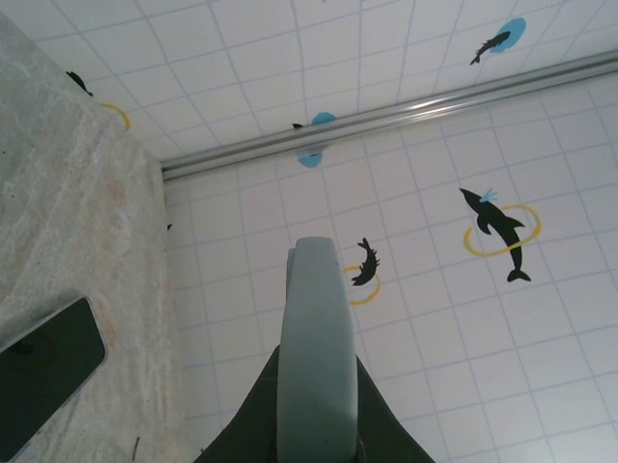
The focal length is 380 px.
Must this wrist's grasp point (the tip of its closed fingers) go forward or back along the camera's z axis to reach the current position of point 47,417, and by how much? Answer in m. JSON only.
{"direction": "forward", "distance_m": 0.199}

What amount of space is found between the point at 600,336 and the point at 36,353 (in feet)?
2.439

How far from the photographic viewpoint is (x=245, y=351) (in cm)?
64.0

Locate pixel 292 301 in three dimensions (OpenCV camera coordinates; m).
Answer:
(-0.003, 0.014, 0.080)

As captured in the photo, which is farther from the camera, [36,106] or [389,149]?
[389,149]

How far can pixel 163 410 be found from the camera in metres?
0.493

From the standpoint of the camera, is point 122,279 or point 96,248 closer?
point 96,248

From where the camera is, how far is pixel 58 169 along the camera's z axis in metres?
0.394

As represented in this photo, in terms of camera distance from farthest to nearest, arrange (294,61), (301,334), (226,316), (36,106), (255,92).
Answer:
1. (226,316)
2. (255,92)
3. (294,61)
4. (36,106)
5. (301,334)

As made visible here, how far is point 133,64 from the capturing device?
0.489 metres

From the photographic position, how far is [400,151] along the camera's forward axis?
70.6 cm

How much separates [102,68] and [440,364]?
0.651 m

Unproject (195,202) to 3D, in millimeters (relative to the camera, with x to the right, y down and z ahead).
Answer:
(-215, -60, 722)

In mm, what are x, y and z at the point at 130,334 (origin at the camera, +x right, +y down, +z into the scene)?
(-215, 123, 457)

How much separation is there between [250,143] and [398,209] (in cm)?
29.9

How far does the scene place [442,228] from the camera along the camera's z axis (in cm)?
66.2

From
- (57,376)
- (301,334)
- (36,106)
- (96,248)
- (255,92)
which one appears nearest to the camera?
(301,334)

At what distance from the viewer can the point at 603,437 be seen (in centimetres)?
55.7

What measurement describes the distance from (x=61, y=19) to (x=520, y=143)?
0.718 meters

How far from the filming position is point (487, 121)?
70.3 centimetres

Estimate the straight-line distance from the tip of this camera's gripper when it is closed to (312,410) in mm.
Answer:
33

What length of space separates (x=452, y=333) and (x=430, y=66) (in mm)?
440

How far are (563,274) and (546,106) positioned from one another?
314mm

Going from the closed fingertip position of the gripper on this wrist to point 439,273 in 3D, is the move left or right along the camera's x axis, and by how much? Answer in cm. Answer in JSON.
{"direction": "right", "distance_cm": 22.3}

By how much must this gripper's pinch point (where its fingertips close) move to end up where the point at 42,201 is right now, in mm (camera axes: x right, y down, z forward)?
(-257, -64, 264)

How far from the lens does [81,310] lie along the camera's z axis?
0.363 m

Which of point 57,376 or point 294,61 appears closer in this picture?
point 57,376
